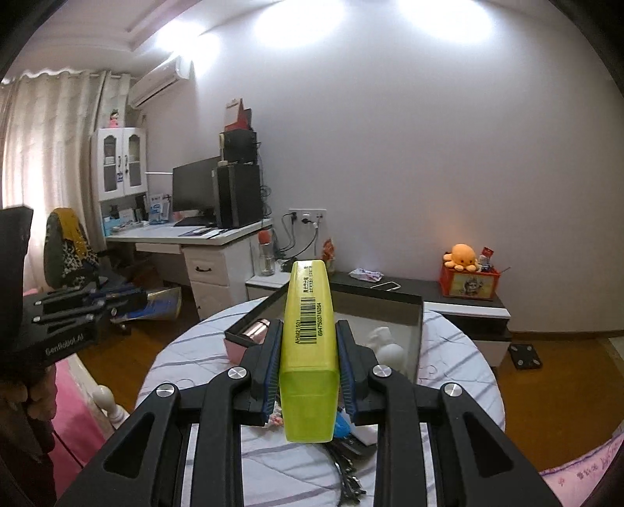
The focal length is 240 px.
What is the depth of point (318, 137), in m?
1.293
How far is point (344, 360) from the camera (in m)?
0.085
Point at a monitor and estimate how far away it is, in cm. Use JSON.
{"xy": [191, 178], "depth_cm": 152.0}
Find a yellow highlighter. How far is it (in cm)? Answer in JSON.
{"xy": [308, 365], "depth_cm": 8.8}
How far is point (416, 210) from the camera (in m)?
1.246
